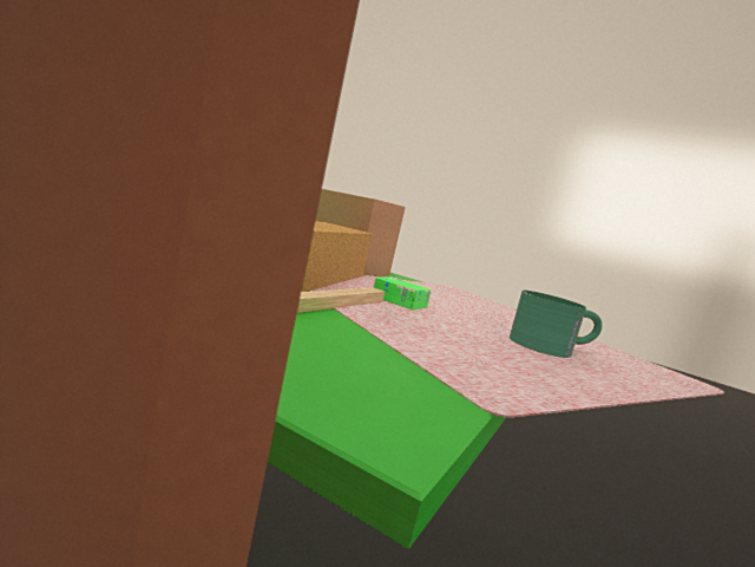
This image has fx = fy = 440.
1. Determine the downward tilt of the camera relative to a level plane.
9°
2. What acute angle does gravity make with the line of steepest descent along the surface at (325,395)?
90°
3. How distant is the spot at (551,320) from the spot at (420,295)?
6.7 in
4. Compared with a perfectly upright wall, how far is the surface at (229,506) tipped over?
0°
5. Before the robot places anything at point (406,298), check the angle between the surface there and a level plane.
90°
